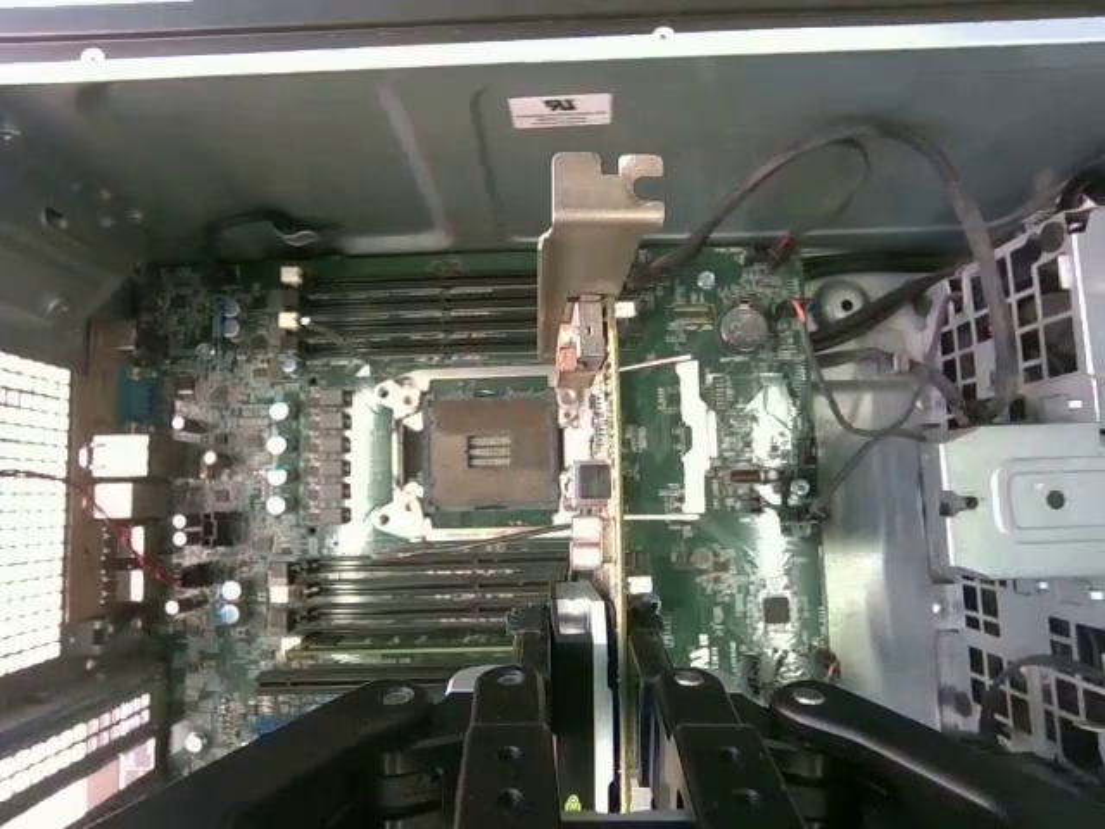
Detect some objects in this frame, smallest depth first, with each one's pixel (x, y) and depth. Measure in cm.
1. black cable: [1007, 373], 22.4 cm
2. black cable: [1086, 185], 25.8 cm
3. black cable: [988, 726], 27.5 cm
4. black cable: [121, 531], 28.3 cm
5. black cable: [819, 508], 28.4 cm
6. black memory slot: [337, 679], 28.8 cm
7. black cable: [292, 232], 28.9 cm
8. black memory slot: [332, 624], 29.0 cm
9. black memory slot: [325, 584], 29.1 cm
10. black memory slot: [342, 601], 29.1 cm
11. black memory slot: [422, 558], 29.3 cm
12. black memory slot: [361, 569], 29.3 cm
13. black cable: [786, 246], 29.7 cm
14. cpu socket: [480, 453], 29.9 cm
15. green motherboard: [382, 441], 30.0 cm
16. black cable: [922, 372], 31.1 cm
17. black cable: [858, 323], 31.7 cm
18. black cable: [843, 263], 32.1 cm

